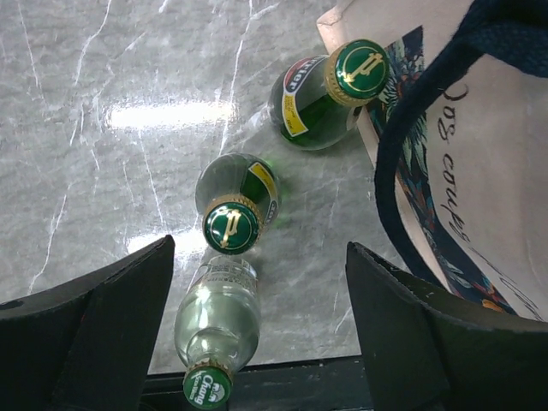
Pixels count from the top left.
point (229,260) distance from viewpoint = 309 mm.
distance between point (237,60) and point (210,139) = 80 mm.
camera range to point (237,60) = 317 mm.
lens-to-point (145,391) distance = 362 mm.
Euclidean point (145,391)–point (332,294) = 231 mm.
estimated depth of point (320,175) = 341 mm.
depth reading for point (226,161) = 236 mm.
